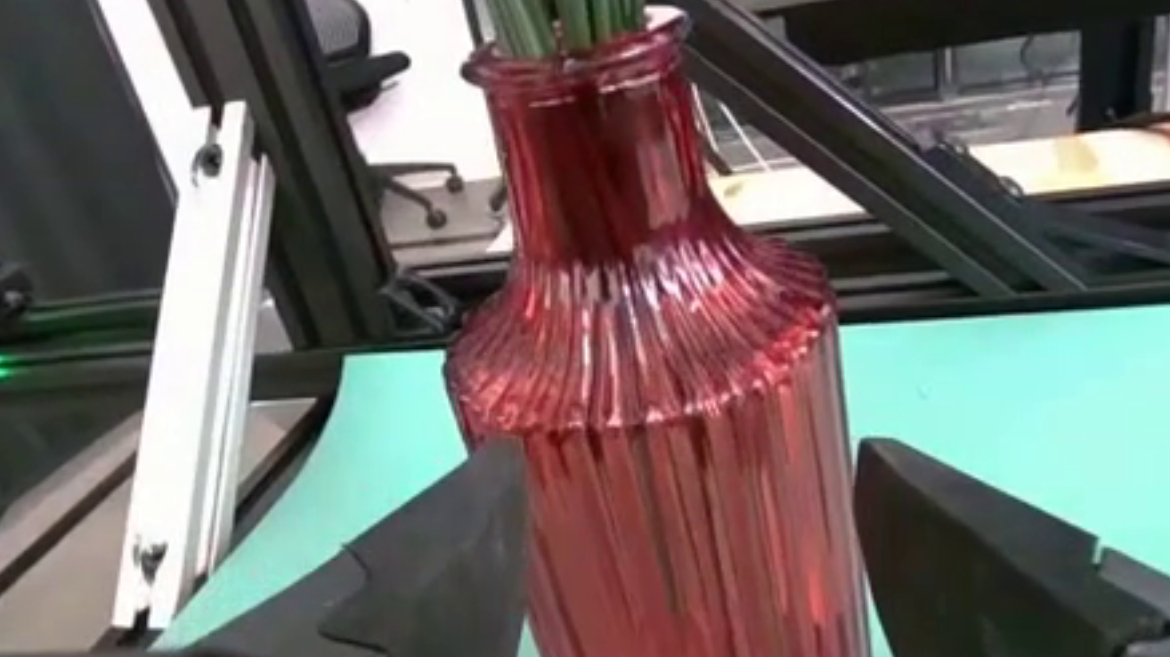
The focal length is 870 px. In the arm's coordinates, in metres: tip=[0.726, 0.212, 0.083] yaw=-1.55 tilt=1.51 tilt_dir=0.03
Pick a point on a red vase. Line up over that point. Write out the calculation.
Red vase: pixel (647, 353)
Going straight down, the gripper lands at: (714, 473)
Error right in the picture ~ -0.006 m
Error up in the picture ~ 0.005 m
Picture right, in the arm's axes = (cos(yaw), sin(yaw)) = (cos(-1.55), sin(-1.55)) = (0.021, -1.000)
Picture up, in the arm's axes = (-sin(yaw), cos(yaw)) = (1.000, 0.021)
Move = error right * picture right + error up * picture up = -0.006 * (0.021, -1.000) + 0.005 * (1.000, 0.021) = (0.005, 0.006) m
New position = tip + move = (0.726, 0.212) + (0.005, 0.006) = (0.731, 0.218) m
Distance to move = sqrt(0.005**2 + 0.006**2) = 0.008 m
Lined up before moving (within 0.02 m)? 0.008 < 0.02, so yes
